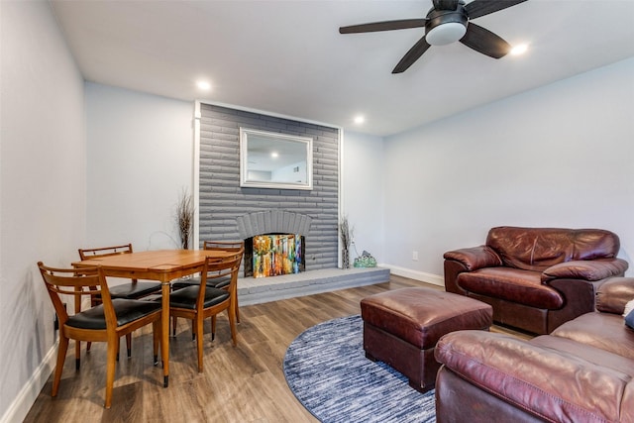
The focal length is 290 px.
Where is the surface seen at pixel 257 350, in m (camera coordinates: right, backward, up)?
(-0.47, -2.25, -1.09)

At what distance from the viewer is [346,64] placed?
8.86 ft

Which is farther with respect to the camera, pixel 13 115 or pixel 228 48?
pixel 228 48

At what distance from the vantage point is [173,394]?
170 cm

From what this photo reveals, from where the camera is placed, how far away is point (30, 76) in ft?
5.53

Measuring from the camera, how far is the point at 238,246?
3.69m

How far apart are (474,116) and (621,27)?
1701 millimetres

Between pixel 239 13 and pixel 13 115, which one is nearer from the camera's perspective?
pixel 13 115

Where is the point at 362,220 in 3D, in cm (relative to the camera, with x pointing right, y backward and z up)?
(78, -497, -15)

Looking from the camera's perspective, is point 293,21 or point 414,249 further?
point 414,249

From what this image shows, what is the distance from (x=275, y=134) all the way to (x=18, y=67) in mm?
2778

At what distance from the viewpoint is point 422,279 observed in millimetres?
4441

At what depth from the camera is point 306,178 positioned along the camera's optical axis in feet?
14.3

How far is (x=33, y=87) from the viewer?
1.73 m

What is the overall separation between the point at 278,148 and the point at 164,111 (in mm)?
1490

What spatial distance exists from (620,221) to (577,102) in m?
1.24

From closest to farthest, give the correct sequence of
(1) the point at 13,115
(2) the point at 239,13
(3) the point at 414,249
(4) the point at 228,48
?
(1) the point at 13,115
(2) the point at 239,13
(4) the point at 228,48
(3) the point at 414,249

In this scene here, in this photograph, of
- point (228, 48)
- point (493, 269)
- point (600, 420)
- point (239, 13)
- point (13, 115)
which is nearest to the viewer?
point (600, 420)

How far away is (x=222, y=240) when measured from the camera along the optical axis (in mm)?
3750

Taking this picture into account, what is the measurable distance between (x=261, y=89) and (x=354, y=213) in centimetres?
250

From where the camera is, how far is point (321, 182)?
4504mm

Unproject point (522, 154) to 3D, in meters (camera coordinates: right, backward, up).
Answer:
(2.39, -3.34, 0.67)

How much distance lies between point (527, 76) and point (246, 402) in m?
3.78
